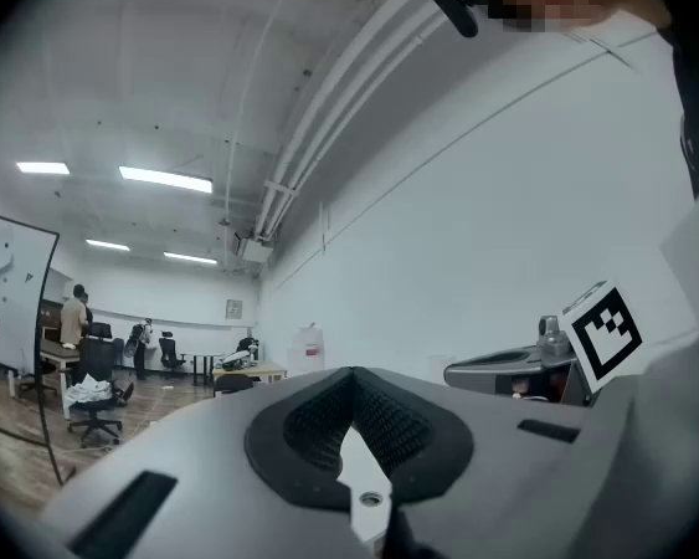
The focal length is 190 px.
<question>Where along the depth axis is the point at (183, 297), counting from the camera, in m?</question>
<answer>4.302 m</answer>
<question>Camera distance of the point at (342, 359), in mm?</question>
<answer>1409 mm</answer>
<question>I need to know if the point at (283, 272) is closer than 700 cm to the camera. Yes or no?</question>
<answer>yes</answer>
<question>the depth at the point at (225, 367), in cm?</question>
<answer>229.4 cm</answer>
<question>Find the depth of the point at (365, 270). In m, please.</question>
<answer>1.309 m</answer>
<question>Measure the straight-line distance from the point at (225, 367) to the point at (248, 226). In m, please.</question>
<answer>2.648 m</answer>
